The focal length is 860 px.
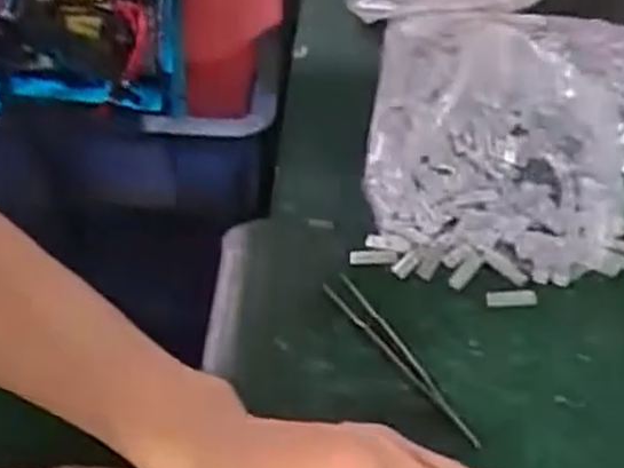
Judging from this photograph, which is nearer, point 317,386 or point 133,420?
point 133,420

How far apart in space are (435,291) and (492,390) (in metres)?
0.06

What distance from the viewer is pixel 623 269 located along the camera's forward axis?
1.521 feet

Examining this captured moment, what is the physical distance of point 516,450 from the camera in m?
0.41

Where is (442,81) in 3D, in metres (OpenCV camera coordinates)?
(0.079, -0.092, 0.521)

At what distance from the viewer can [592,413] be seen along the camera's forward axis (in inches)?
16.44

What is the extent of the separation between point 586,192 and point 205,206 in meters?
0.39

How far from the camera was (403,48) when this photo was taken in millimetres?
546

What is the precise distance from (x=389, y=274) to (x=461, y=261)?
41 mm

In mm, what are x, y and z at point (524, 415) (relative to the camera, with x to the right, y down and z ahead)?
(104, 89, 418)

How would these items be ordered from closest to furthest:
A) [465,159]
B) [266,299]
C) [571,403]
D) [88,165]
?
[571,403]
[266,299]
[465,159]
[88,165]

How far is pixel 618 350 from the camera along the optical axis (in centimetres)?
43.9

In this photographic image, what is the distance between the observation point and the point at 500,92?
524mm

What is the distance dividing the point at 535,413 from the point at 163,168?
444mm

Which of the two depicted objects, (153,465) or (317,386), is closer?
(153,465)

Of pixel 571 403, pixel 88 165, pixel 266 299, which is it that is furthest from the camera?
pixel 88 165

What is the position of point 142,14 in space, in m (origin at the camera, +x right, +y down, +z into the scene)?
(-0.142, -0.184, 0.732)

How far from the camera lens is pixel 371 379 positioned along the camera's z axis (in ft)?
1.41

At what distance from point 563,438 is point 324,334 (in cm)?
12.7

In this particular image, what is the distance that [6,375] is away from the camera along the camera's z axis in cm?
39.1

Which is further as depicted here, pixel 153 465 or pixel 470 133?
pixel 470 133

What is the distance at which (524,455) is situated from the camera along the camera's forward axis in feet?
1.32

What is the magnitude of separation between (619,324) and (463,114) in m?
0.16
